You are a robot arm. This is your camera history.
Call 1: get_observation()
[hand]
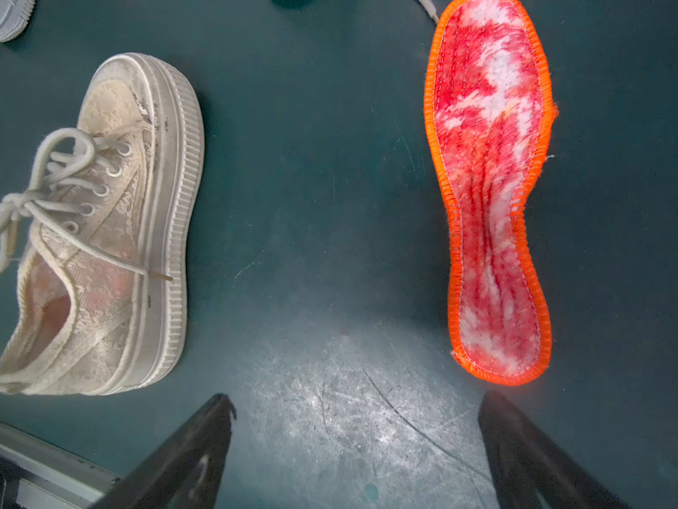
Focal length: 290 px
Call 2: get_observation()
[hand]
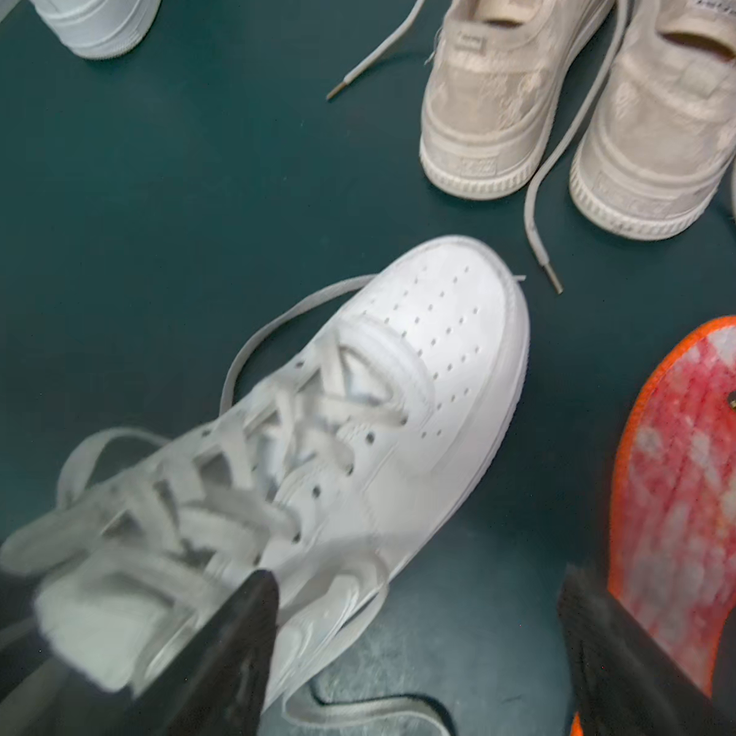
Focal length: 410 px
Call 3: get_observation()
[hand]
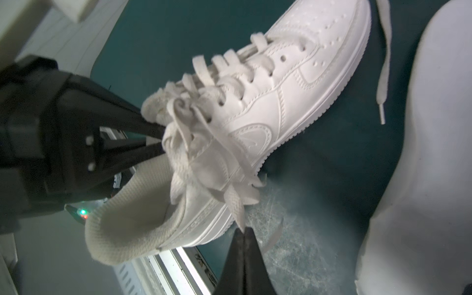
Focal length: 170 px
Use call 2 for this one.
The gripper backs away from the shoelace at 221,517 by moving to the right.
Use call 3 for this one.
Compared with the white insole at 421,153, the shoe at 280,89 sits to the left in the photo.
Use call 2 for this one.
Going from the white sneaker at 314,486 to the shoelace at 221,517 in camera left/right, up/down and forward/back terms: 1.0in to the left, 0.2in down and 0.7in back.
